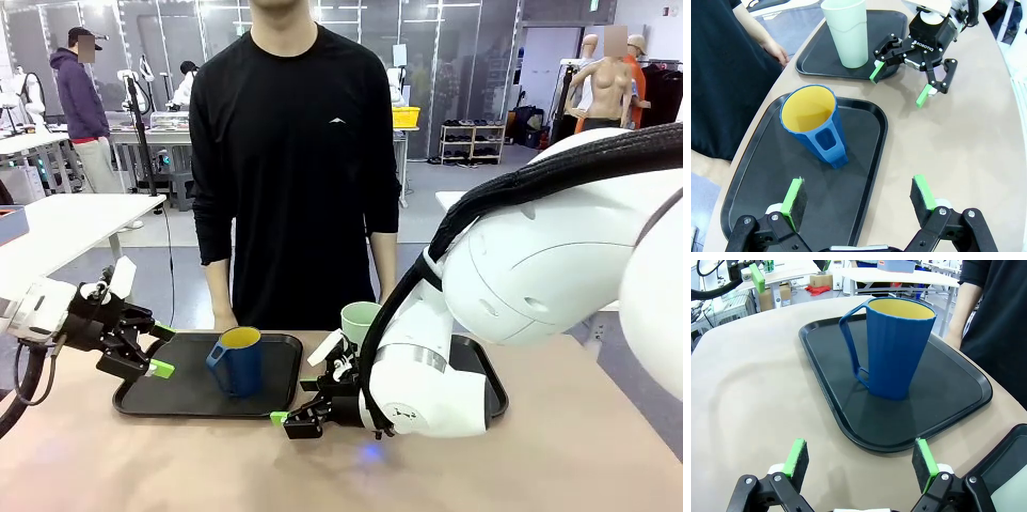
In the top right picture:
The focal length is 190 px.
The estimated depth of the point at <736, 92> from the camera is 0.385m.
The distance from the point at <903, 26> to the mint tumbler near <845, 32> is 0.252m.
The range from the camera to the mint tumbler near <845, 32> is 0.339m.
